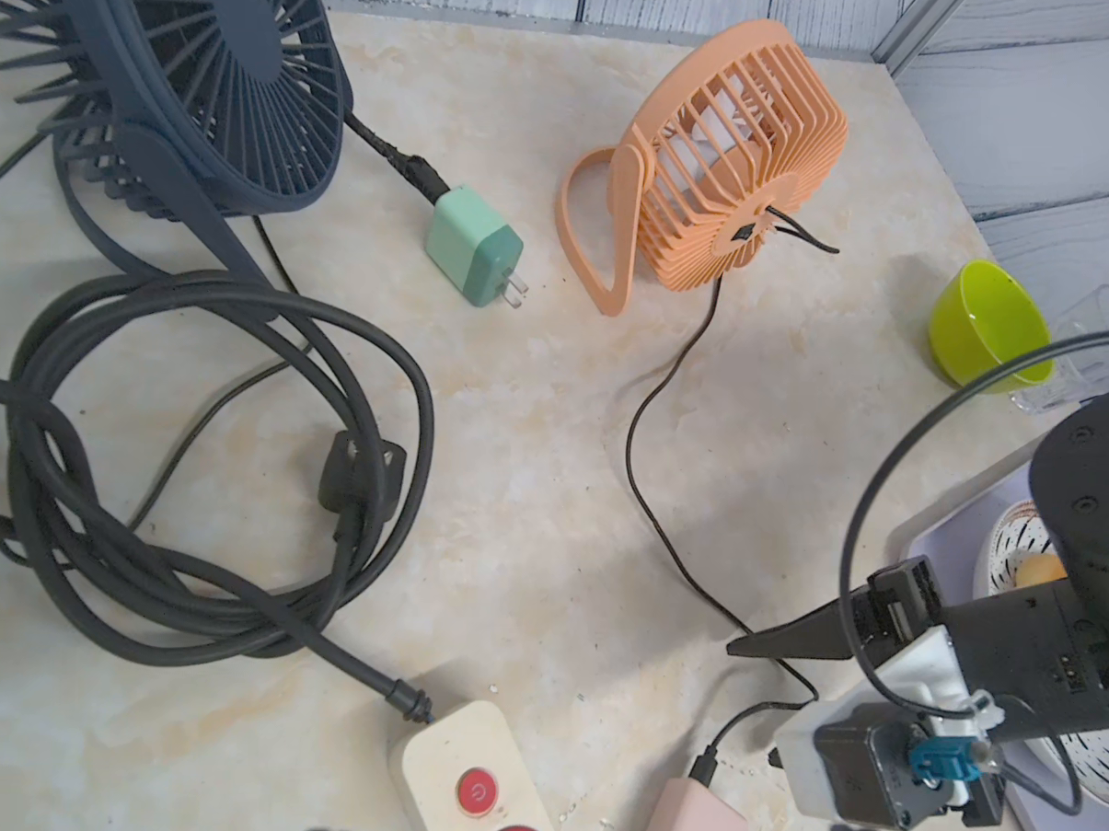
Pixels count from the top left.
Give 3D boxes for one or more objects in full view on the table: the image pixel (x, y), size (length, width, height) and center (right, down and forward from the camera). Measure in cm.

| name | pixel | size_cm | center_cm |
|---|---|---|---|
| green charger | [470, 242] | [5.8, 3.3, 4.1] | [-4.2, -7.8, 35.3] |

